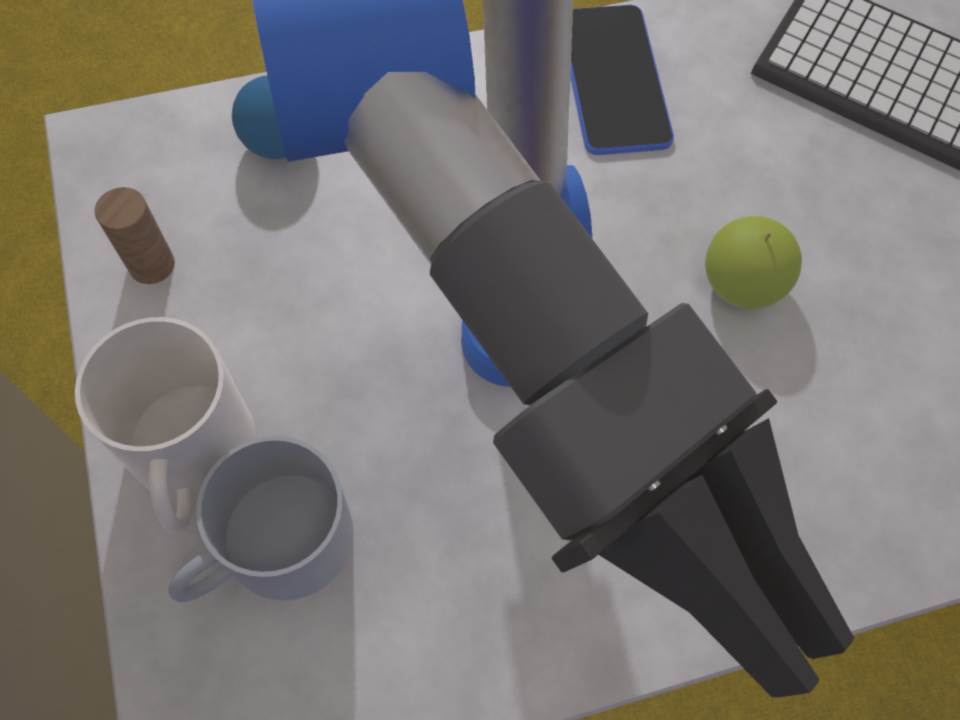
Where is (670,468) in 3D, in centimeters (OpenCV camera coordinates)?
(5.7, 3.2, 28.2)

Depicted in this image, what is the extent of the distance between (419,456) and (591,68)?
15.22 inches

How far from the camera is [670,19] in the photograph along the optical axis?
2.882 feet

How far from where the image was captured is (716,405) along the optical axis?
0.297 m

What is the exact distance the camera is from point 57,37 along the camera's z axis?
79.21 inches

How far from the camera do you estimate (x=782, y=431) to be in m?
0.713

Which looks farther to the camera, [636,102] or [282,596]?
[636,102]

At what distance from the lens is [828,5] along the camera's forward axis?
869 millimetres

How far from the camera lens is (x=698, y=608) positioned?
290 mm

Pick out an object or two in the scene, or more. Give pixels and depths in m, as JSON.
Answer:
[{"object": "mug", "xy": [159, 404], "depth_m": 0.702}, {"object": "phone", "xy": [617, 82], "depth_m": 0.835}]

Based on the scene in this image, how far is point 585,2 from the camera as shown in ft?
6.890

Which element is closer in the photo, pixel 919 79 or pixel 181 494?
pixel 181 494

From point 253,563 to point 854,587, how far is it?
41.9 cm

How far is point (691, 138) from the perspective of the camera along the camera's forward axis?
0.823 meters

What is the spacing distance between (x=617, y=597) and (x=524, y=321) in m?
0.421

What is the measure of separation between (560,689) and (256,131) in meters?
0.475

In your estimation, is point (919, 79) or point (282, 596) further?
point (919, 79)

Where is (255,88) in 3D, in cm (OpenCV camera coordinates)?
(-17.7, -21.4, 74.8)
